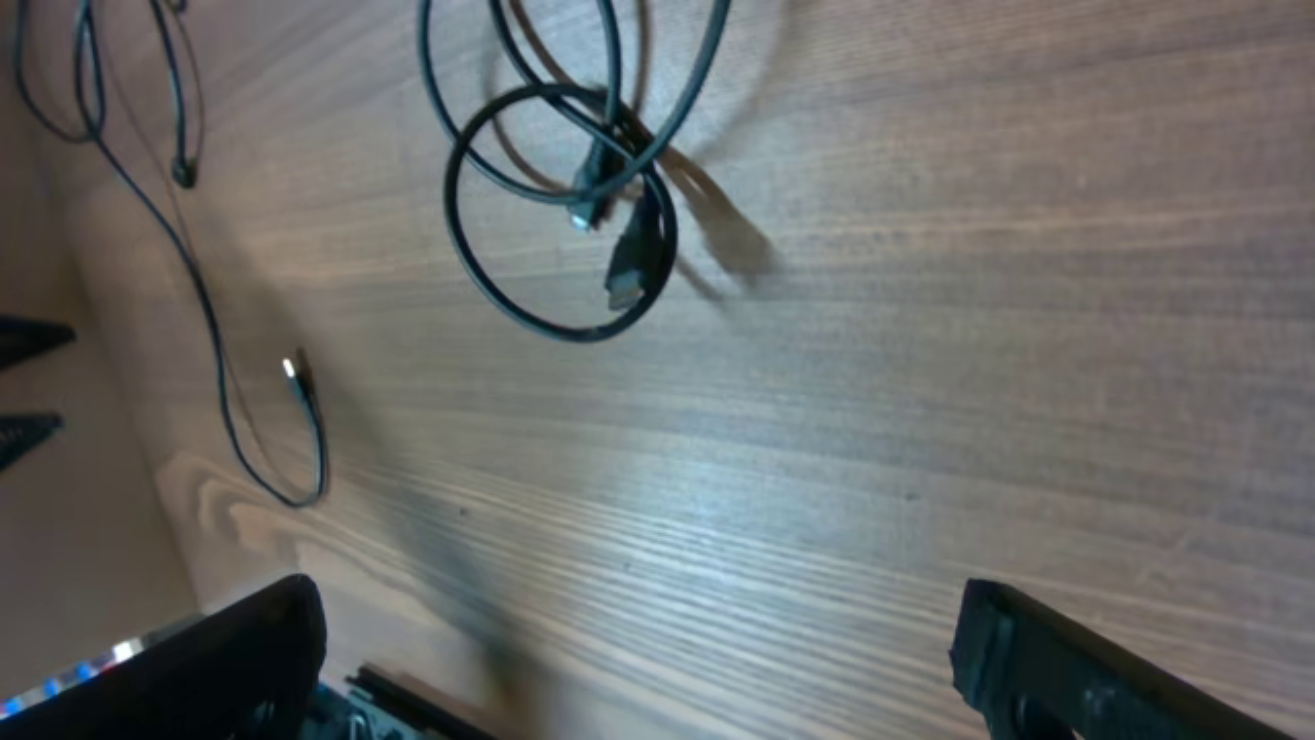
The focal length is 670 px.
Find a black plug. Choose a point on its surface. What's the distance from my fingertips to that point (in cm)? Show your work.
Where the fingertips would meet: at (649, 613), depth ≈ 9.5 cm
Black plug: at (642, 245), depth ≈ 25.8 cm
Forward = object depth - fingertip depth = 25.8 - 9.5 = 16.3 cm
Right of the fingertips ≈ -0.3 cm
Down from the fingertips ≈ -8.2 cm
Distance = sqrt(forward^2 + right^2 + down^2) = sqrt(16.3^2 + (-0.3)^2 + (-8.2)^2) = 18.2 cm
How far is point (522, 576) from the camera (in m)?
0.417
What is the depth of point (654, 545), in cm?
34.3
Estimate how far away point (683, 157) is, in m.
0.268
